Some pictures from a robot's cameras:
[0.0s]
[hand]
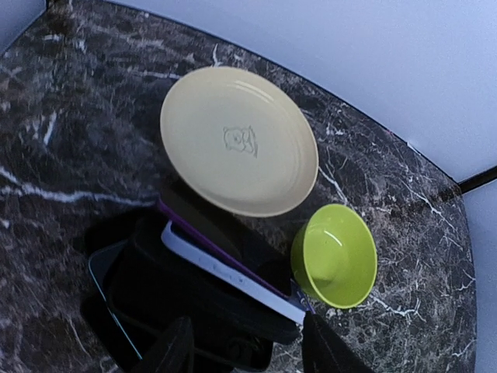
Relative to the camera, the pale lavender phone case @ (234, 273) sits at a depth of 0.189 metres.
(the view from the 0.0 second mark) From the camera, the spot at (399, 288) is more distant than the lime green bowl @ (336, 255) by 0.051 metres.
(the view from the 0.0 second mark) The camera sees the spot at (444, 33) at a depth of 0.315 metres.
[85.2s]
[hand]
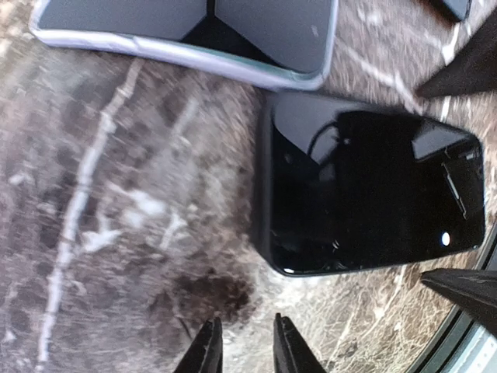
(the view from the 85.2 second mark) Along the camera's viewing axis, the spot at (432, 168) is 0.111 metres out.
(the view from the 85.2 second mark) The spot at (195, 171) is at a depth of 0.112 metres.
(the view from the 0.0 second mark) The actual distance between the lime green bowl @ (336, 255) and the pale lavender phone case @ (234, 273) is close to 0.168 metres.
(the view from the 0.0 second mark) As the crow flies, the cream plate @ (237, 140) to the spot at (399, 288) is 0.342 metres.
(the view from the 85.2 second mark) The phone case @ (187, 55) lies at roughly 0.099 metres from the camera.
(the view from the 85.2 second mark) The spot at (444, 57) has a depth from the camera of 0.131 metres.
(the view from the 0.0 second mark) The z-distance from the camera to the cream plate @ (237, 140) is 0.315 metres.
